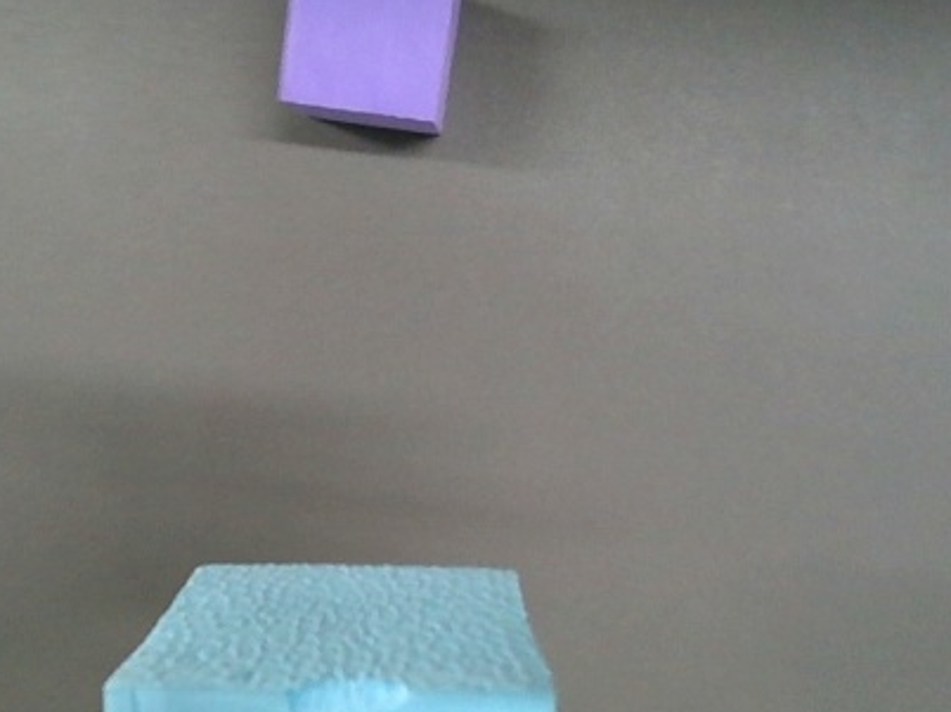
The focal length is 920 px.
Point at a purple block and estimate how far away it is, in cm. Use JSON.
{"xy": [370, 34], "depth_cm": 34.5}
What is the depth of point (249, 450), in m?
0.443
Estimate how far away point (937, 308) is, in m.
0.401
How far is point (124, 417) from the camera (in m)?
0.445
